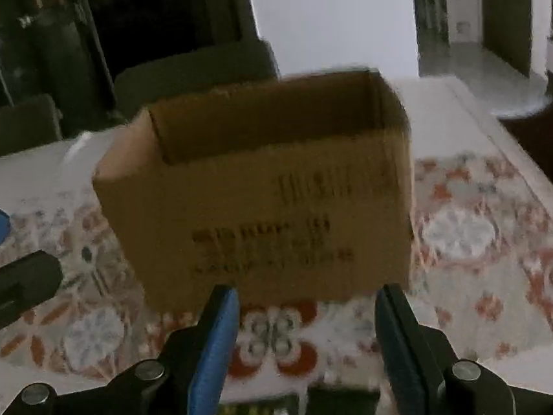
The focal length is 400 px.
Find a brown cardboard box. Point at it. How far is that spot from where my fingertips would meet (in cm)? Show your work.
Where the fingertips would meet: pixel (310, 297), depth ≈ 12.9 cm
Brown cardboard box: pixel (277, 189), depth ≈ 26.4 cm
Ahead = object depth − fingertip depth = 26.4 − 12.9 = 13.5 cm
Right of the fingertips ≈ -2.1 cm
Down from the fingertips ≈ -3.5 cm
Distance = √(ahead² + right² + down²) = √(13.5² + (-2.1)² + (-3.5)²) = 14.1 cm
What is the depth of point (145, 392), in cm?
7.2
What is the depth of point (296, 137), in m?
0.401
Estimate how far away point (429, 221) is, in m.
0.398
